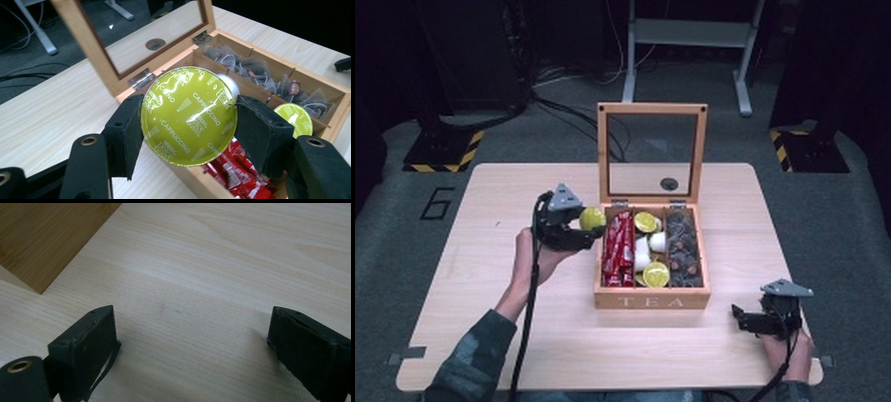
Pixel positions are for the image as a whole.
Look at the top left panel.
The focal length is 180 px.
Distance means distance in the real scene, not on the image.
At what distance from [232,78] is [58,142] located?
0.971ft

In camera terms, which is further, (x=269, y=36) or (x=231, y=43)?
(x=269, y=36)

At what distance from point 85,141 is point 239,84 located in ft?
0.805

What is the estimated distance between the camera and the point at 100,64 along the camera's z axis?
22.7cm

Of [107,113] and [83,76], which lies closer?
[107,113]

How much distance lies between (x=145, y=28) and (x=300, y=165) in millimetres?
258

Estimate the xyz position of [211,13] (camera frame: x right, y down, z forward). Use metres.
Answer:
(0.065, -0.156, 0.325)

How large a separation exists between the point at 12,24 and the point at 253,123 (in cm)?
242.8

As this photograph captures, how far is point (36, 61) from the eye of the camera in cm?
148.7

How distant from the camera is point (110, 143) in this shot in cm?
6.9

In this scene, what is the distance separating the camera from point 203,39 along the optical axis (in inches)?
12.64

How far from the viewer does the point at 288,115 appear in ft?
0.692

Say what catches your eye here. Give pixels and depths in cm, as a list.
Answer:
- lime-green coffee capsule (188, 114): 8.5 cm

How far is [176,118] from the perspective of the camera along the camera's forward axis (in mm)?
84

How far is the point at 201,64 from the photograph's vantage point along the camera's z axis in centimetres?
30.6

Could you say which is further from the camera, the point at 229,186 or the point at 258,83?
the point at 258,83

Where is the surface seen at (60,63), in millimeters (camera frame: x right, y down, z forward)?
(-945, -296, 1459)

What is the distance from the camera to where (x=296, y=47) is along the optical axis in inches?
16.26
